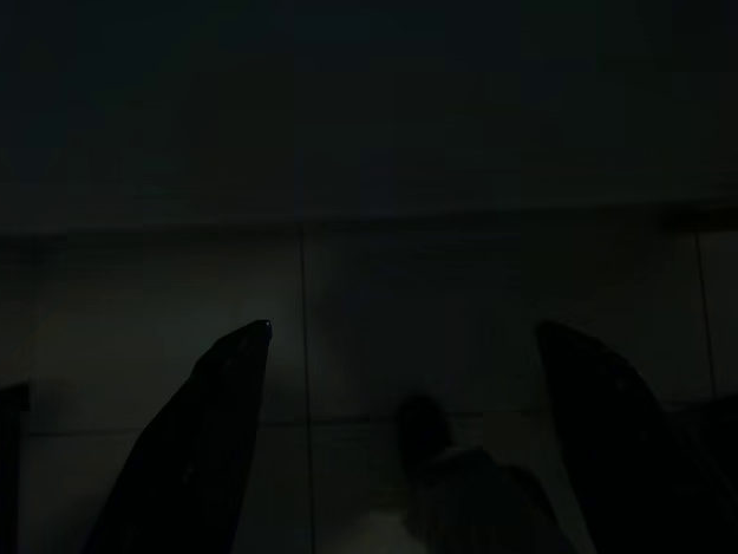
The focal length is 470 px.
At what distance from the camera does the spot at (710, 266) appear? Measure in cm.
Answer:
62.8 cm
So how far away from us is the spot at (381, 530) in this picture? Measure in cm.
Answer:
58.8 cm
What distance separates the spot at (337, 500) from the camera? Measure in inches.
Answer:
23.3 in
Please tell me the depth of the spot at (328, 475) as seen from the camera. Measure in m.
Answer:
0.595 m
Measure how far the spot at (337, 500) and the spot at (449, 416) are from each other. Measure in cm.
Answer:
17.7 cm
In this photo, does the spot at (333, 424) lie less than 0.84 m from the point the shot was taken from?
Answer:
yes
